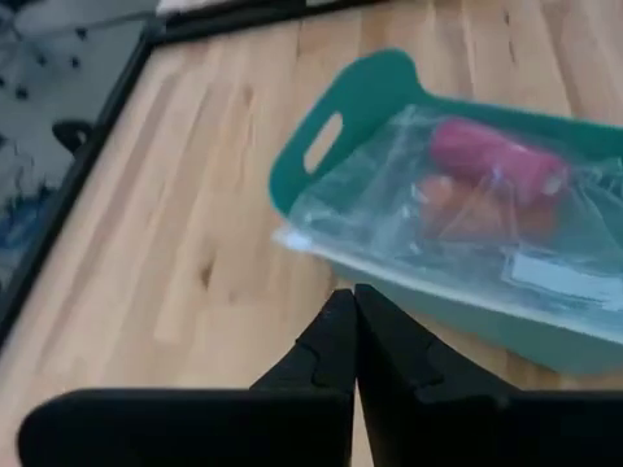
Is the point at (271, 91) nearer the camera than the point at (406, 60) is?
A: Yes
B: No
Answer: B
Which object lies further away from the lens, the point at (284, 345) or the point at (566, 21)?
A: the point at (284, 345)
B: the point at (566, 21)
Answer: B
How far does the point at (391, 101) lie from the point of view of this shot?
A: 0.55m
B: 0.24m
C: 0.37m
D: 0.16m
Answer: C
